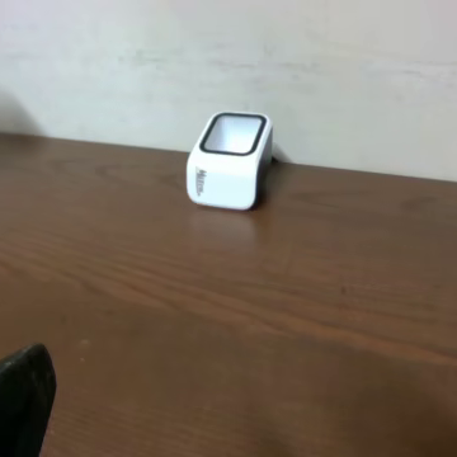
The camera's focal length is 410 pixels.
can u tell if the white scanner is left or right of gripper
left
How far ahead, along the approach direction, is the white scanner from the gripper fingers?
approximately 39.4 cm
